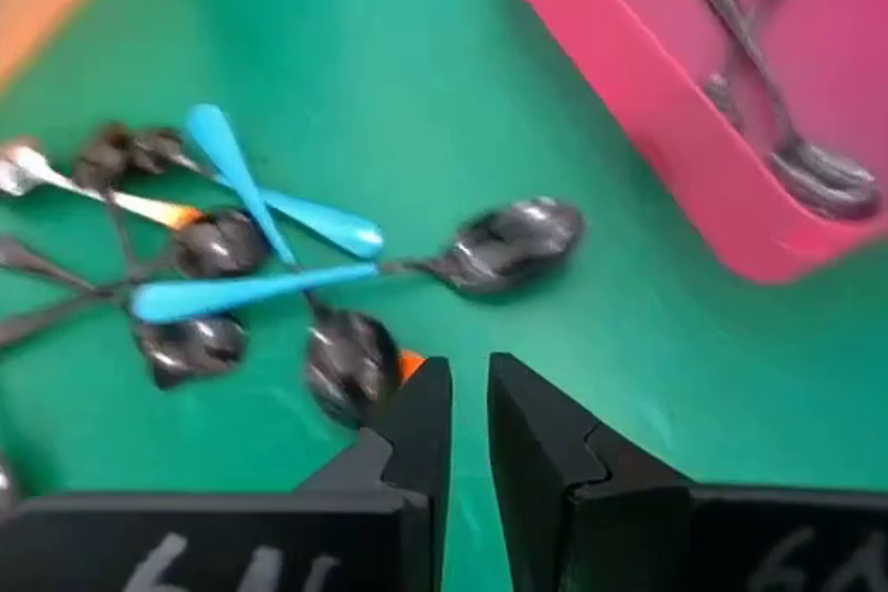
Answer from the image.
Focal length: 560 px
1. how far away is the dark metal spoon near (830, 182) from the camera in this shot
23.7 cm
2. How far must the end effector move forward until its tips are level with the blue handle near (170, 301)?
13.6 cm
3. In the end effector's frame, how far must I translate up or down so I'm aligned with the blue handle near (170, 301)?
down 3.9 cm
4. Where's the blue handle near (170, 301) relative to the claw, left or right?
left
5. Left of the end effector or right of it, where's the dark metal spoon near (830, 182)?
right
